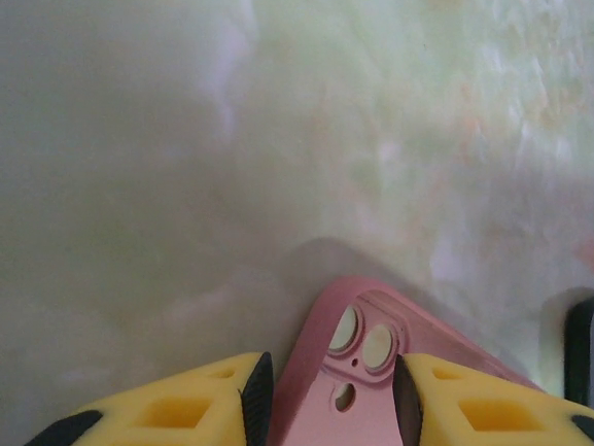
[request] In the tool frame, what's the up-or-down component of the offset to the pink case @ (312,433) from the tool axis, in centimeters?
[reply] Down by 2.9 cm
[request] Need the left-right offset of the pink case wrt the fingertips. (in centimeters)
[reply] Left by 0.6 cm
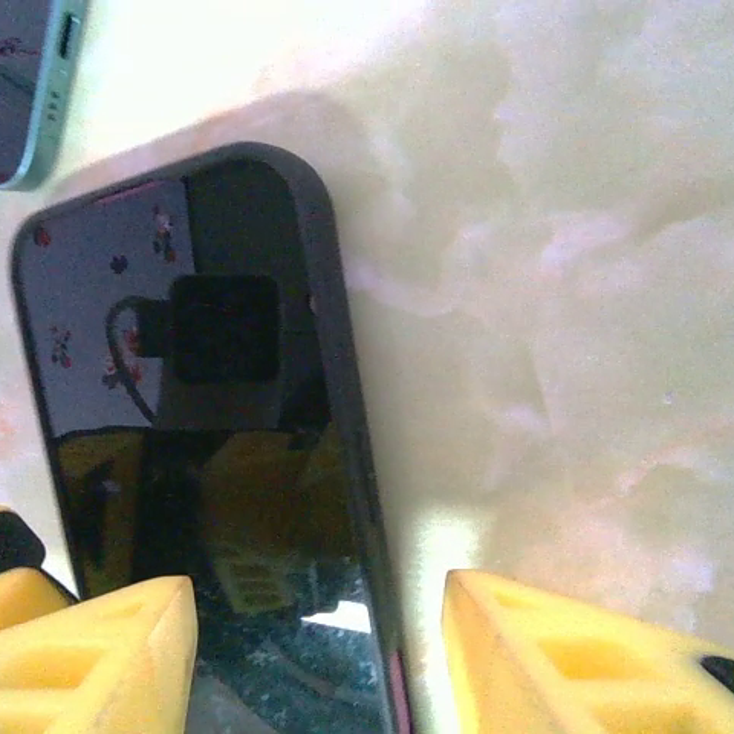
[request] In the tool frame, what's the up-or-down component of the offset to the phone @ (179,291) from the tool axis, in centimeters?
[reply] Up by 4.1 cm
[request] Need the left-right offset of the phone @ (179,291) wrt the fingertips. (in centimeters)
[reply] Left by 2.4 cm
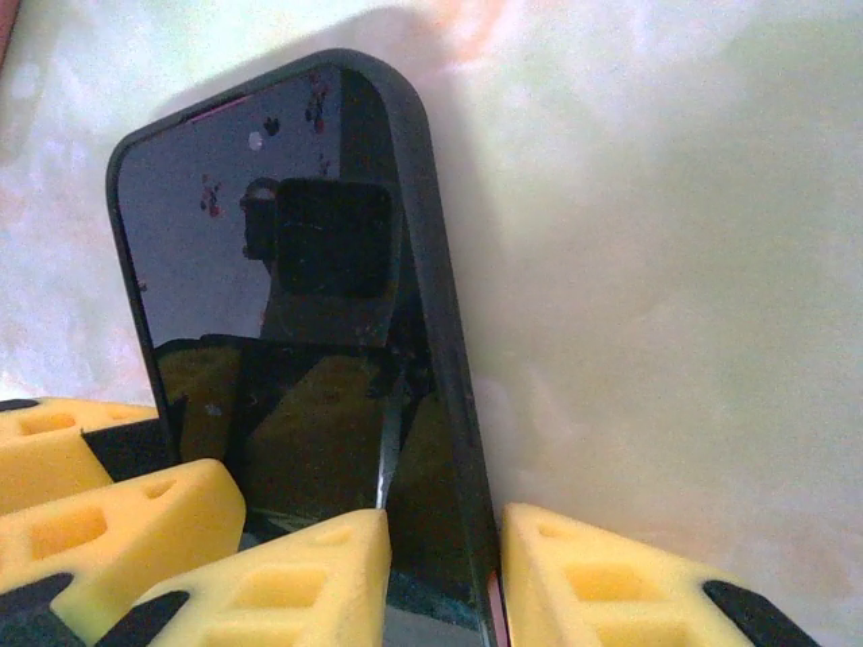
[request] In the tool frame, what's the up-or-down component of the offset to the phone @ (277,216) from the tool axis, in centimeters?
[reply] Up by 5.1 cm
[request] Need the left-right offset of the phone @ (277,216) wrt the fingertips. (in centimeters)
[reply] Left by 2.9 cm
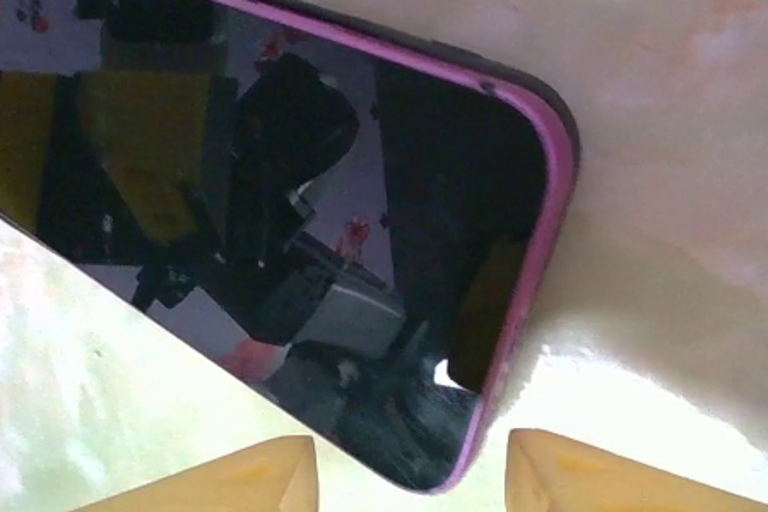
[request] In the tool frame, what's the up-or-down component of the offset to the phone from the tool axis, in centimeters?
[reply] Up by 2.7 cm
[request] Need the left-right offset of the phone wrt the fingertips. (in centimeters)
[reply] Left by 1.5 cm
